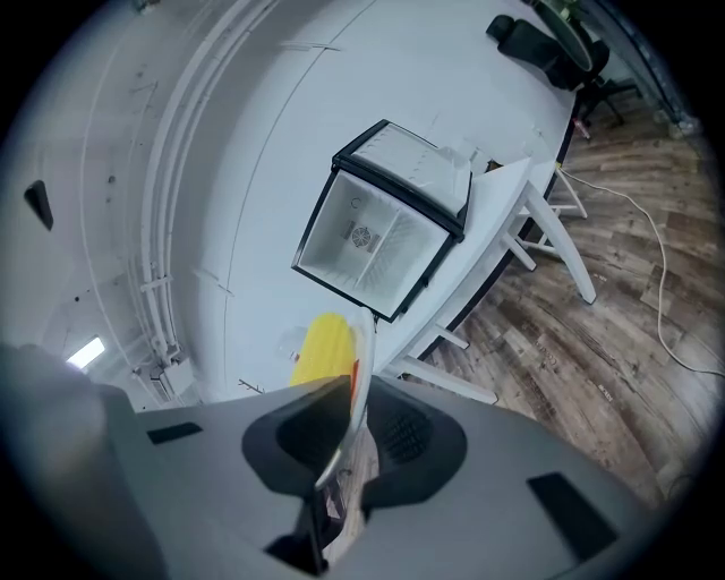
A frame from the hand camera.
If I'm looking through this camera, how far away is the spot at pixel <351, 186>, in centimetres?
62.7 cm
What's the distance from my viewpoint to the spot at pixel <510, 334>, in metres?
0.827 m
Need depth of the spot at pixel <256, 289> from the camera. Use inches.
58.9 in
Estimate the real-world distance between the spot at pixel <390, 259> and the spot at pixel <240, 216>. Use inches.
53.6 in
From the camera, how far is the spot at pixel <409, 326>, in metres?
0.569 m
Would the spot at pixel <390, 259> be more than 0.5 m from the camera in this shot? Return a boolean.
true
